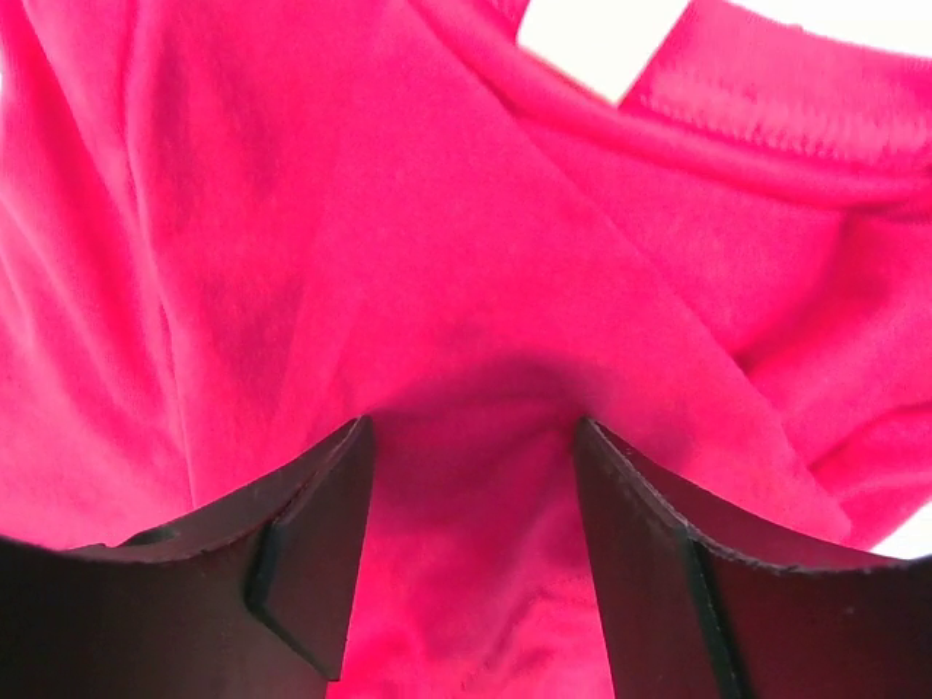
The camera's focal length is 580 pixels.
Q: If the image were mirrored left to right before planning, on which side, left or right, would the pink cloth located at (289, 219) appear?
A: Right
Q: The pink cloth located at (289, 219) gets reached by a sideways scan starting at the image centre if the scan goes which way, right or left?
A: Left
